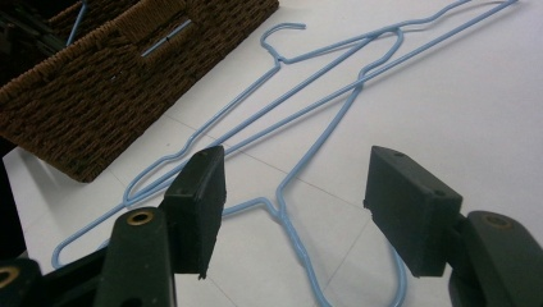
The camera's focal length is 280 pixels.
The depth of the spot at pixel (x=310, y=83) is 27.9 cm.
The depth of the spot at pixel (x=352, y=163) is 20.0 cm.
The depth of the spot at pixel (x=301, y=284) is 16.0 cm.
